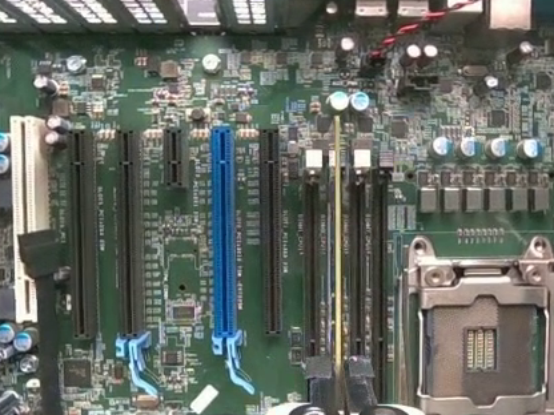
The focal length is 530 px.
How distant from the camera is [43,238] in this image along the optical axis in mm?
219

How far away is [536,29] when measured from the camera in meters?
0.232

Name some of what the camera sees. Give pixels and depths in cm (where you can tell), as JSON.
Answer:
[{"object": "empty silver processor socket", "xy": [477, 343], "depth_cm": 23.4}, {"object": "ram", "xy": [337, 244]}, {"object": "green motherboard", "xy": [189, 85], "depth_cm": 23.4}]

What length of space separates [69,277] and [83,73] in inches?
3.51

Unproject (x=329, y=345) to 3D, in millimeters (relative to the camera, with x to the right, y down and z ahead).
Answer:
(24, 62, 233)

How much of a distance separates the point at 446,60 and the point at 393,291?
0.107 m

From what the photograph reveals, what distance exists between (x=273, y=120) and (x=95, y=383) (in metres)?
0.142

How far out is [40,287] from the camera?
219 mm

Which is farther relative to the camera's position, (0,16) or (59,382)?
(59,382)

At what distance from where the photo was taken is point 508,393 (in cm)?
23.4

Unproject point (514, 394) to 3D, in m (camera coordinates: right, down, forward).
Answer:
(0.109, 0.086, 0.234)

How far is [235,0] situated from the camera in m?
0.194

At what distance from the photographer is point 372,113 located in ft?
0.765

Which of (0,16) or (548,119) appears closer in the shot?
(0,16)

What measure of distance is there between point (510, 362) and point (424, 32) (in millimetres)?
155

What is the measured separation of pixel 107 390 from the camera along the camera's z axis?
0.780 feet

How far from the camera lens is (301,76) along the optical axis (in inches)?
9.19
